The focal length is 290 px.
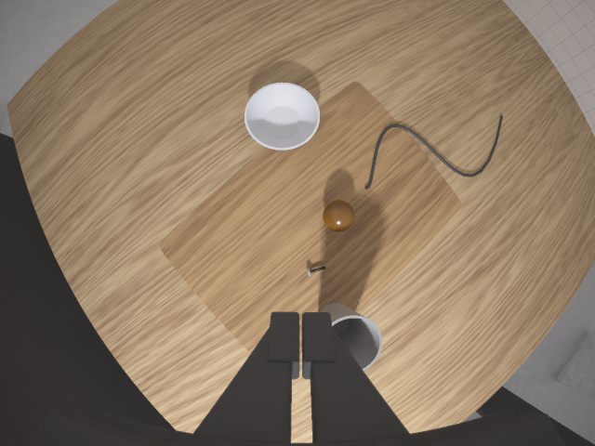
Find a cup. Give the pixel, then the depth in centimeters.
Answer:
[356, 334], 36.1 centimeters

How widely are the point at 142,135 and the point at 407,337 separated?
1.700 feet

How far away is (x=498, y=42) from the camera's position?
17.43 inches

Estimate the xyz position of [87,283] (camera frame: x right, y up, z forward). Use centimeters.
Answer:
(-34.2, -9.9, 38.3)

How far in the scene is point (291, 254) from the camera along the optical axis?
1.312ft

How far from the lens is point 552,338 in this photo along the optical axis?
1349 millimetres

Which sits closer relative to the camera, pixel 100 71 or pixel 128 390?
pixel 100 71

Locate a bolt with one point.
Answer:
(314,270)

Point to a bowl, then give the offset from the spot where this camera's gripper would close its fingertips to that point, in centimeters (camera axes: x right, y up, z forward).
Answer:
[282,116], offset (-2.3, 19.1, 30.1)

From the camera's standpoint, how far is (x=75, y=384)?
33.4 centimetres

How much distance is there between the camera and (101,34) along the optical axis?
402mm

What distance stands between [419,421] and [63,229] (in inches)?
27.49

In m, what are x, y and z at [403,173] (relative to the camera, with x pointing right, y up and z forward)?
(0.158, 0.075, 0.413)

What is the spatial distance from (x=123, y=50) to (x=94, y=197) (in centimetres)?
27.6

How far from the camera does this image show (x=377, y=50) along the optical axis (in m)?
0.424

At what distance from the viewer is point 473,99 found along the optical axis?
0.429 meters

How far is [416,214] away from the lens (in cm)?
41.2

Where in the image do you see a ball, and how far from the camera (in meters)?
(338,216), 0.363 meters

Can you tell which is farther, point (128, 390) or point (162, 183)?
point (128, 390)

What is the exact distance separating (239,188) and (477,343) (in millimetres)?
470
